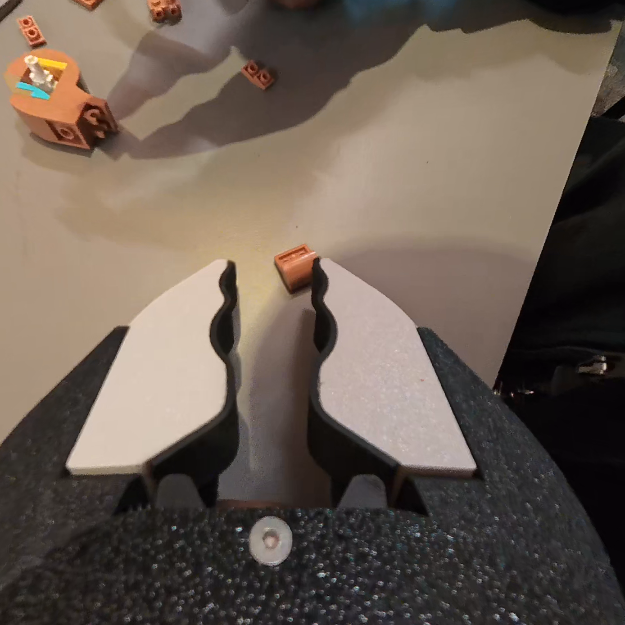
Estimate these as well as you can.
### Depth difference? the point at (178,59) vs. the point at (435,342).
85 millimetres more distance.

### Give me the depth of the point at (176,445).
Approximately 64 millimetres.

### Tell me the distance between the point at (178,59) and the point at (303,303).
147 millimetres

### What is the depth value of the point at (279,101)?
The camera is 182 millimetres from the point at (279,101).

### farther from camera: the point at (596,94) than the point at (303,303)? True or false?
true

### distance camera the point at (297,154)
About 176 millimetres from the camera.

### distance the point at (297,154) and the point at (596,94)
It's about 173 millimetres.

